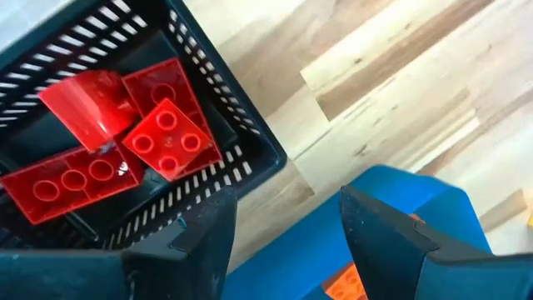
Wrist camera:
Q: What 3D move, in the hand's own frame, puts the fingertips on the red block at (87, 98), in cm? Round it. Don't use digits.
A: Nine centimetres left, four centimetres up and three centimetres forward.
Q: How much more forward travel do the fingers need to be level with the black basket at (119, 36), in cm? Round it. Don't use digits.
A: Six centimetres.
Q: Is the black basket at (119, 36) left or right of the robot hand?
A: Left.
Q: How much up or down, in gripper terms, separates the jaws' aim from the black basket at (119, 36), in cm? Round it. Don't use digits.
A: Six centimetres up.
